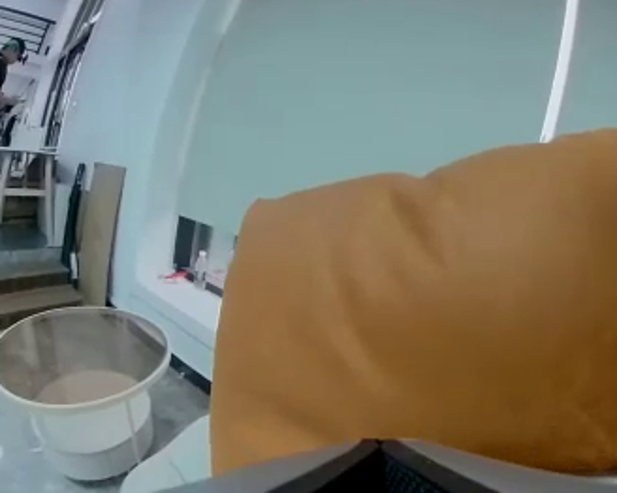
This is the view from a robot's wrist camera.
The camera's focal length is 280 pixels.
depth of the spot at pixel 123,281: 1.813 m
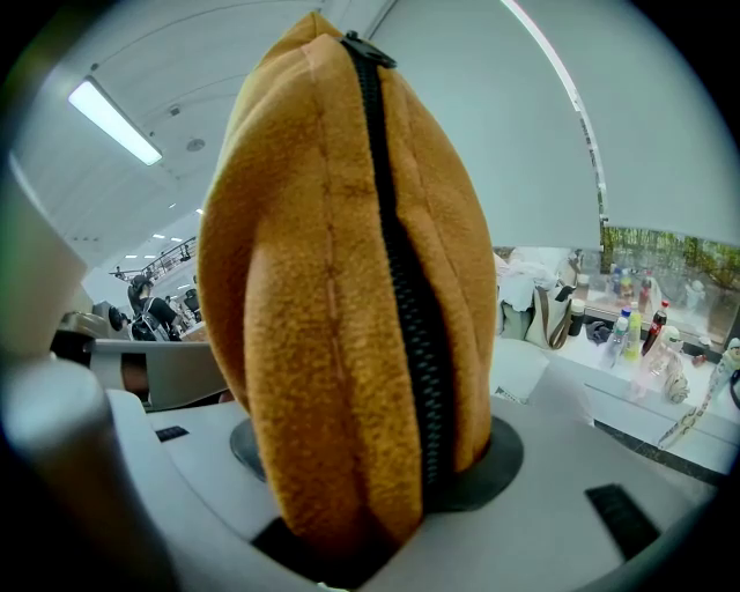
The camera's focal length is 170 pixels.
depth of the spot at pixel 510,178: 0.574 m
